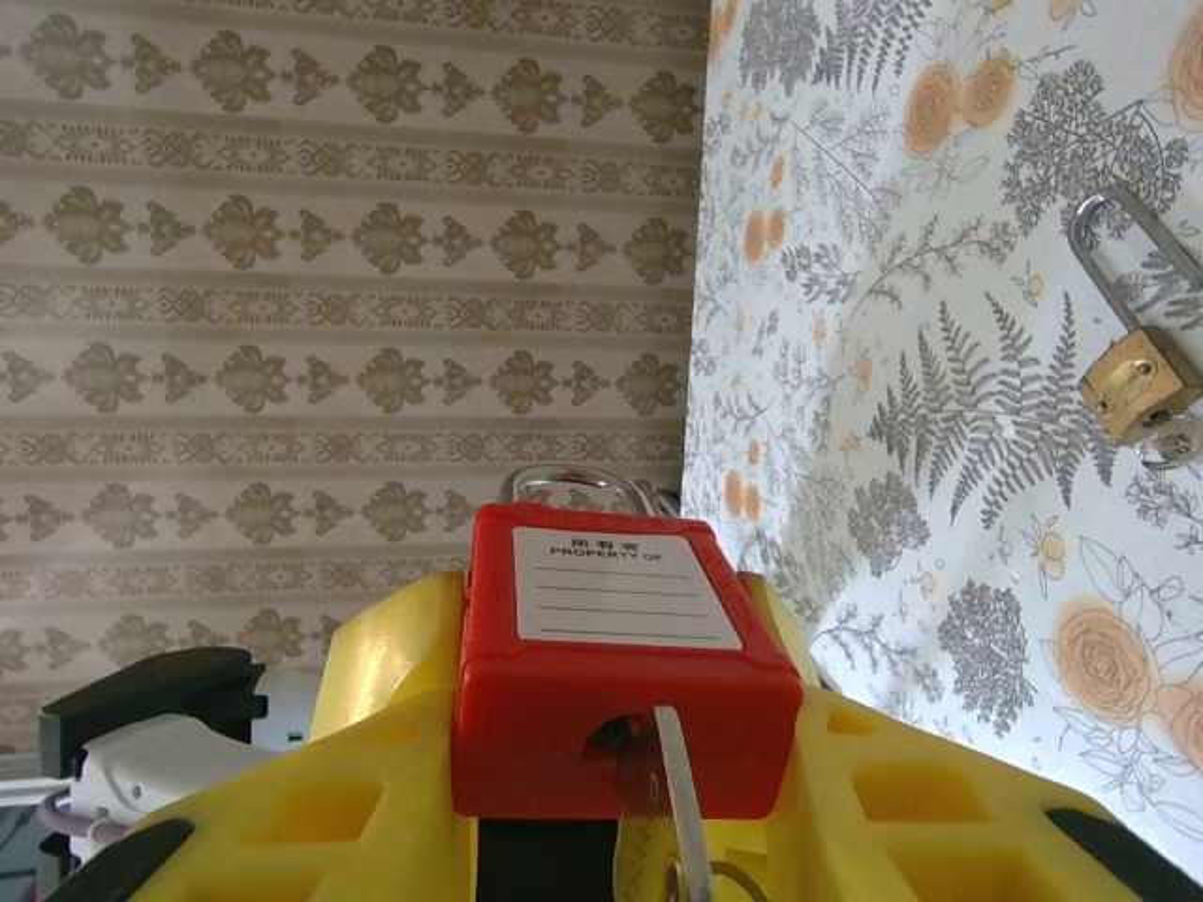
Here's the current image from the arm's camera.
Question: Estimate the red padlock at <621, 698>'s real width, not how big it looks in the image.
Answer: 0.037 metres.

Question: How far is the red padlock at <621, 698> from where the picture was taken?
Answer: 0.079 metres.

